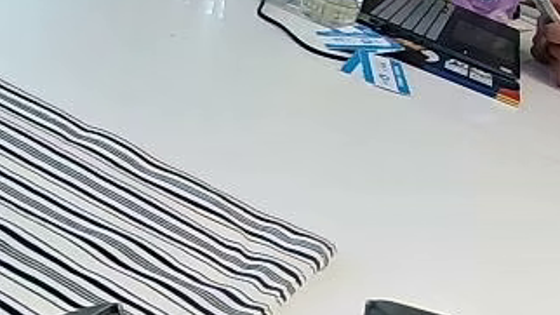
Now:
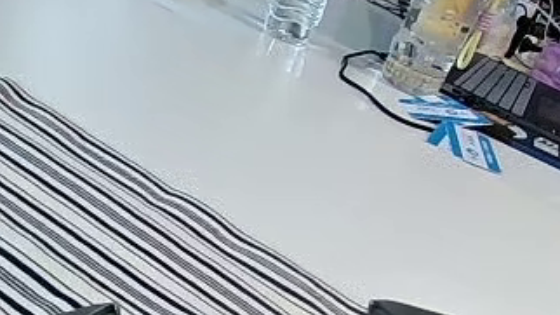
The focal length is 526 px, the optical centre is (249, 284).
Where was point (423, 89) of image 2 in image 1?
[340, 21]
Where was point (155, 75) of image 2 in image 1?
[70, 24]
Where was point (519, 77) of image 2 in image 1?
[437, 3]
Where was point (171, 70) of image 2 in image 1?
[86, 18]
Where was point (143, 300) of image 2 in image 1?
[67, 222]
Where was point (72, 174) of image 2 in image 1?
out of view
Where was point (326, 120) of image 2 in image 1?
[242, 57]
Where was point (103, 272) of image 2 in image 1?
[29, 202]
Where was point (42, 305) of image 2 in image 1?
out of view
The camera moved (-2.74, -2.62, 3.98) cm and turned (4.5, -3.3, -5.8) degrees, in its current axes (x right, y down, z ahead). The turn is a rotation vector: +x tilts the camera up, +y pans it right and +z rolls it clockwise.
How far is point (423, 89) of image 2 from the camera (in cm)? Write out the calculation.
Same point in image 1: (340, 21)
Lens distortion: small
With the camera's turn undone = (340, 21) rotated by (-4.5, 3.3, 5.8) degrees = (391, 79)
Parallax in x = 391 - 423 = -32 px
Pixels from centre = 391 - 249 = 142 px
Depth = (focal length · move right - pixels from centre · move ahead) / parallax = (526 · (-2.74) - 142 · 3.98) / (-32) = (-1441.24 - 565.16) / (-32) = -2006.4 / (-32) = 62.7 cm
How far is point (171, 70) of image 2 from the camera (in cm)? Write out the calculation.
Same point in image 1: (86, 18)
Lens distortion: small
With the camera's turn undone = (86, 18) rotated by (-4.5, 3.3, 5.8) degrees = (148, 59)
Parallax in x = 148 - 171 = -23 px
Pixels from centre = 148 - 249 = -101 px
Depth = (focal length · move right - pixels from centre · move ahead) / parallax = (526 · (-2.74) - (-101) · 3.98) / (-23) = (-1441.24 - (-401.98)) / (-23) = -1039.26 / (-23) = 45.2 cm
